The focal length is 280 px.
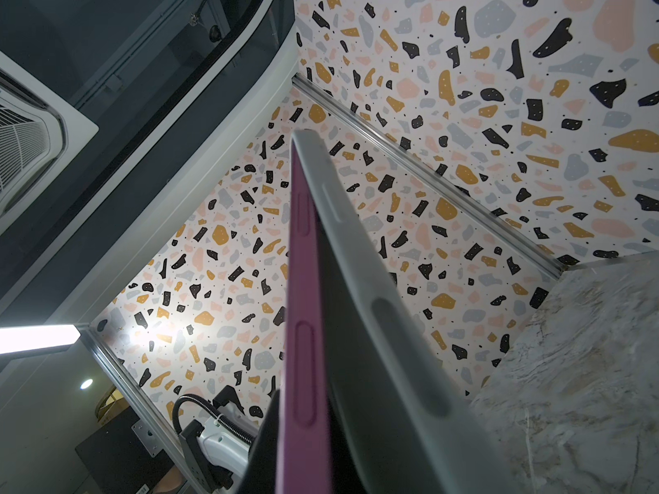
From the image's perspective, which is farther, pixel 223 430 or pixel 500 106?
pixel 500 106

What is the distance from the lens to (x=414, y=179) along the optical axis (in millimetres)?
892

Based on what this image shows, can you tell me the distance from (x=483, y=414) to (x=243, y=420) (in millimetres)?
528

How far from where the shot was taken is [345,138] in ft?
3.042

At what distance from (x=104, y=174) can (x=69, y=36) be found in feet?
2.584

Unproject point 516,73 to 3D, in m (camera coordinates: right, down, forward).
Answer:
(0.321, -0.283, 0.521)

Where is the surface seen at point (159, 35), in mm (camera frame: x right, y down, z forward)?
(-1272, -1471, 1922)

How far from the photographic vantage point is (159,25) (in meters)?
1.883

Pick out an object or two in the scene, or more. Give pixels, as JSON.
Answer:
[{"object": "pale grey case wall", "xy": [372, 342]}]

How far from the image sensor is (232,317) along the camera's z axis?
0.831 meters

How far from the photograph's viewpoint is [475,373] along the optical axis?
783mm

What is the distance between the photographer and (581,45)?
438 millimetres

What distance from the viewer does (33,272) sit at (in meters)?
1.664

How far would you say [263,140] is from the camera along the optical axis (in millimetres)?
951

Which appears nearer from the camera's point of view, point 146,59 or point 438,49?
point 438,49

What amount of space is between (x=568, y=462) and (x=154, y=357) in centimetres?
94.6

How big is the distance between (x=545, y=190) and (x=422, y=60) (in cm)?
37.8

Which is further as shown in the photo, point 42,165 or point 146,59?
point 146,59
